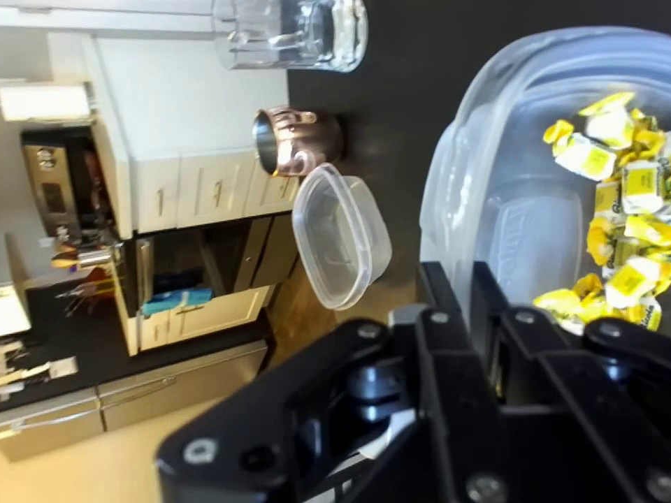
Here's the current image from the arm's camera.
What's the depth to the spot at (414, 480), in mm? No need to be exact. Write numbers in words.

Eighty millimetres

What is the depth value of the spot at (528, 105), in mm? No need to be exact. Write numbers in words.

One hundred eighty-four millimetres

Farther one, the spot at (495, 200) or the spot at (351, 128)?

The spot at (351, 128)

